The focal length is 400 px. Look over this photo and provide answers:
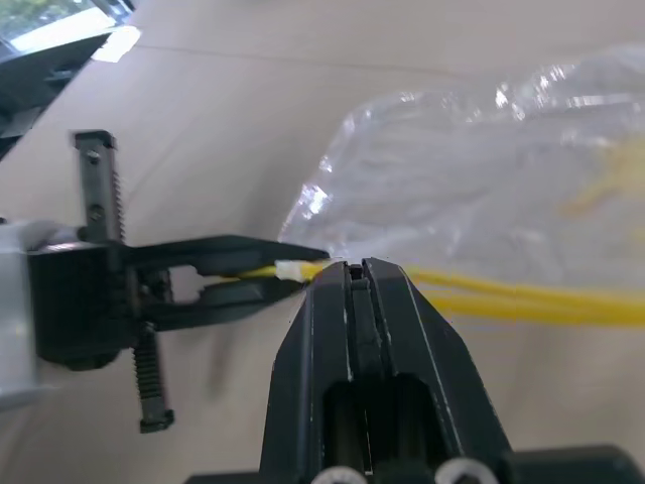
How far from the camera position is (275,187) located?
24.8 centimetres

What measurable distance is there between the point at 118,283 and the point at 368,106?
0.178m

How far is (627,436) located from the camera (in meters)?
0.131

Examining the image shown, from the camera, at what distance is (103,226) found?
15.2cm

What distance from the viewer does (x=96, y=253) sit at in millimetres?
143

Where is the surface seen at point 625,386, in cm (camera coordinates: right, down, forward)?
(10.6, 5.0, 13.6)

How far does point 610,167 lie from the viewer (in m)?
0.169

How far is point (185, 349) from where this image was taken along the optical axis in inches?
8.46

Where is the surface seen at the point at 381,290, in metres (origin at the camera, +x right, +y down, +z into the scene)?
(0.012, 0.009, 0.074)

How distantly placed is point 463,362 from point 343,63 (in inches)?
10.59

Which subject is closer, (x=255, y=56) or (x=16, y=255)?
(x=16, y=255)

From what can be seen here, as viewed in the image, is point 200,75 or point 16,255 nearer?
point 16,255

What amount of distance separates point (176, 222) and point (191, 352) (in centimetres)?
10.3

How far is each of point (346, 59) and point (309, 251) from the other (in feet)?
0.597

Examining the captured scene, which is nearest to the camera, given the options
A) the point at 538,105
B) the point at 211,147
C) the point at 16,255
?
the point at 16,255

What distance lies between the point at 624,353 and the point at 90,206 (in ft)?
0.666

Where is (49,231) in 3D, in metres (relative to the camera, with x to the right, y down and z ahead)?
(-0.104, -0.004, 0.154)

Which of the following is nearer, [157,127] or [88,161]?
[88,161]

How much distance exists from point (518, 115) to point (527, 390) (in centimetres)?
13.1

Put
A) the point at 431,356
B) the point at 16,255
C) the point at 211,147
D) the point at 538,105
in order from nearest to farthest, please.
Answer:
1. the point at 431,356
2. the point at 16,255
3. the point at 538,105
4. the point at 211,147

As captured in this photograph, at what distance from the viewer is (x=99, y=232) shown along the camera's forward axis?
0.498ft

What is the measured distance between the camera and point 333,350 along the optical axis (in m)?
0.064

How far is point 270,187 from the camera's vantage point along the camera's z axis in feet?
0.823
